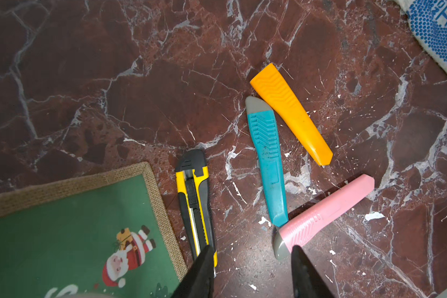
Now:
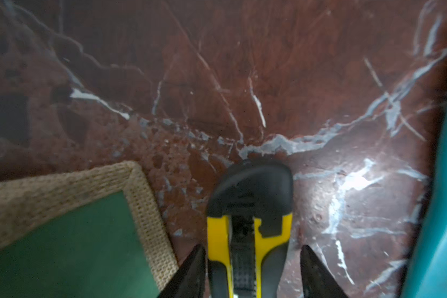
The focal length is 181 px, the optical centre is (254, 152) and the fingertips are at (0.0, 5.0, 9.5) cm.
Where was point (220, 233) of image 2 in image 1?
[181, 179]
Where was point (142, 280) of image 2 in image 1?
[149, 217]
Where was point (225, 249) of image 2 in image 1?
[183, 186]
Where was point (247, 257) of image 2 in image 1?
[192, 189]
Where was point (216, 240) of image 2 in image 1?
[180, 182]
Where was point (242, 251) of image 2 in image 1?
[190, 186]
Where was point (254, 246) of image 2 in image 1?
[194, 182]
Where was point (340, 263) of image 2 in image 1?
[237, 193]
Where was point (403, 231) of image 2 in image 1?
[256, 172]
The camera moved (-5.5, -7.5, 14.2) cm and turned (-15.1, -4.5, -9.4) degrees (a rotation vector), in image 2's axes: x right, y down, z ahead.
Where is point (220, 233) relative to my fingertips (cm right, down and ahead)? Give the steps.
Same point in image 1: (181, 179)
Lens distortion: small
Corrected for the turn = (181, 179) rotated by (15.1, 4.5, 9.4) degrees = (197, 120)
Disparity in y = 120 - 233 = -113 px
Pixels from centre = 120 - 152 = -32 px
Depth = (focal length * move down - pixels from centre * move ahead) / disparity = (181 * (-7.5) - (-32) * 14.2) / (-113) = (-1357.5 - (-454.4)) / (-113) = -903.1 / (-113) = 8.0 cm
Right of the camera ≈ -1.5 cm
Down from the camera ≈ 3.4 cm
Offset = (right, down, depth) - fingertips = (-1.5, 3.4, 8.0) - (0.0, 5.0, 9.5) = (-1.5, -1.6, -1.5) cm
Between the fingers? no
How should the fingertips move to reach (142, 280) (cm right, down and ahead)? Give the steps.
Same point in image 1: (149, 217)
Lens distortion: small
Corrected for the turn = (149, 217) rotated by (15.1, 4.5, 9.4) degrees = (167, 150)
Disparity in y = 150 - 280 = -130 px
Pixels from centre = 150 - 152 = -2 px
Depth = (focal length * move down - pixels from centre * move ahead) / disparity = (181 * (-7.5) - (-2) * 14.2) / (-130) = (-1357.5 - (-28.4)) / (-130) = -1329.1 / (-130) = 10.2 cm
Right of the camera ≈ -6.4 cm
Down from the camera ≈ 6.8 cm
Offset = (right, down, depth) - fingertips = (-6.4, 6.8, 10.2) - (0.0, 5.0, 9.5) = (-6.4, 1.8, 0.7) cm
Between the fingers? no
